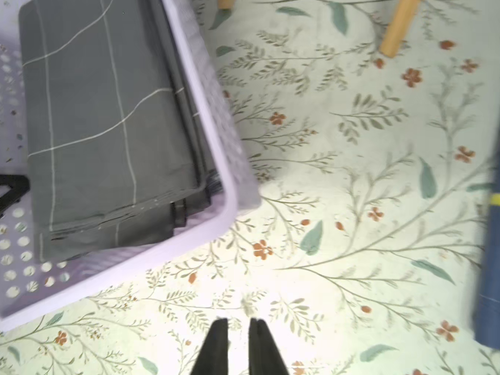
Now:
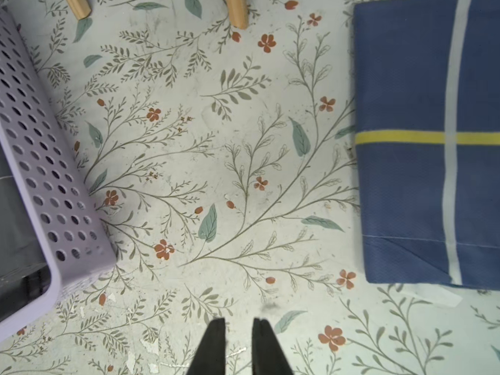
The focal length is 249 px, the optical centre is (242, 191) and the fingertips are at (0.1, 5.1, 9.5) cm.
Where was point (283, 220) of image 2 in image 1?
[392, 256]
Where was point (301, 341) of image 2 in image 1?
out of view
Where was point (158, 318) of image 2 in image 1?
[244, 311]
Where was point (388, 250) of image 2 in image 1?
out of view
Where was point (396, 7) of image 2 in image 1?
out of view
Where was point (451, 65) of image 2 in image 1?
out of view
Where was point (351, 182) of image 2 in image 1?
[473, 238]
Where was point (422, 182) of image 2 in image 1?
out of view
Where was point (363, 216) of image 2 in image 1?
[484, 277]
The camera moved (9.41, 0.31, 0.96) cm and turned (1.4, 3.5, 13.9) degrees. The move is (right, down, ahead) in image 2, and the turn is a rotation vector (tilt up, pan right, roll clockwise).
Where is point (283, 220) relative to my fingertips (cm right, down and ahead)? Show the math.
In image 1: (392, 256)
Lens distortion: small
Without the rotation = (392, 256) rotated by (-1.4, -3.5, -13.9) degrees = (384, 225)
Parallax in x = 384 - 283 = 101 px
Pixels from centre = 384 - 242 = 142 px
Depth = (focal length * move right - pixels from centre * move ahead) / parallax = (249 * 9.41 - 142 * 0.96) / 101 = (2343.09 - 136.32) / 101 = 2206.77 / 101 = 21.8 cm
Right of the camera = (x - centre x) * depth / focal length = (283 - 242) * 21.8 / 249 = 3.6 cm
Down from the camera = (y - centre y) * depth / focal length = (220 - 191) * 21.8 / 249 = 2.5 cm
From the fingertips = (right, down, depth) - fingertips = (3.6, 2.5, 21.8) - (0.1, 5.1, 9.5) = (3.5, -2.6, 12.3) cm
Between the fingers? no
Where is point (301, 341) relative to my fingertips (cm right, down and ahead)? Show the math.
In image 1: out of view, so can't triangulate
Depth by eye ~ 21.0 cm
Right of the camera ~ 5.0 cm
Down from the camera ~ 11.8 cm
From the fingertips = (right, down, depth) - fingertips = (5.0, 11.8, 21.0) - (0.1, 5.1, 9.5) = (4.9, 6.7, 11.5) cm
Between the fingers? no
